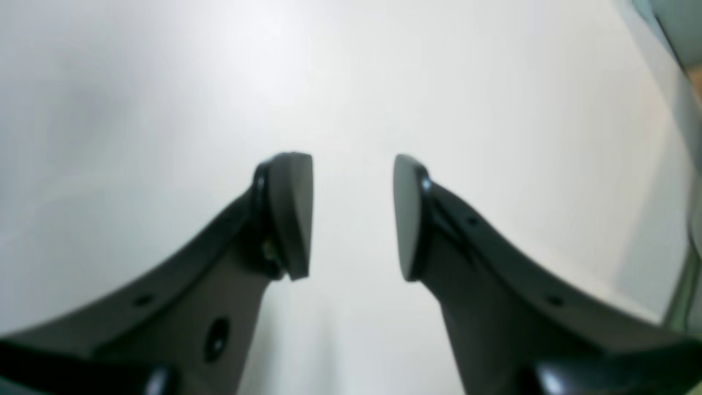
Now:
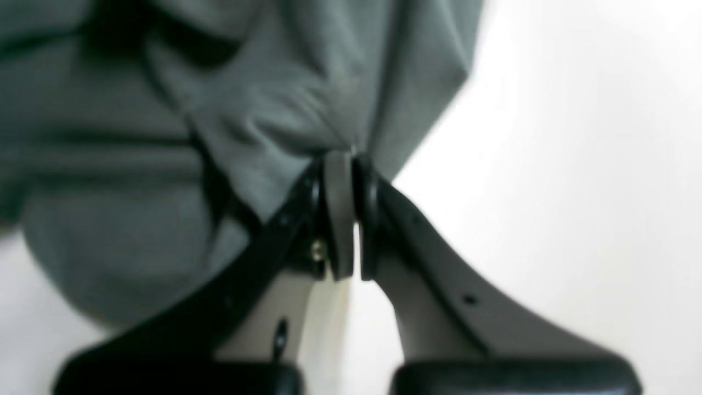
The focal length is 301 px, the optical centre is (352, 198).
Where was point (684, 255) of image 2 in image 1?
[446, 74]
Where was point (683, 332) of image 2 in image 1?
[473, 126]
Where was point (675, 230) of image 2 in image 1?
[430, 59]
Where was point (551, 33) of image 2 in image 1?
out of view
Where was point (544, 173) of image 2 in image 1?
[314, 39]
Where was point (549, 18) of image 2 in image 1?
out of view
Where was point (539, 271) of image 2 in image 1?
[342, 105]
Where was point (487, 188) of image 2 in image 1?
[277, 57]
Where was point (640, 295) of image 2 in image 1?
[426, 106]
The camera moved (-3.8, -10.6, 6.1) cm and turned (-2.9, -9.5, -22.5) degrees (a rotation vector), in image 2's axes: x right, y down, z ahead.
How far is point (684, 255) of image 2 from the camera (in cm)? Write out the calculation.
In image 1: (446, 74)
Lens distortion: too large to triangulate
Depth ≈ 17.4 cm
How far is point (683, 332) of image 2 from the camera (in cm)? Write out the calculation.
In image 1: (473, 126)
Lens distortion: too large to triangulate
Depth ≈ 18.4 cm
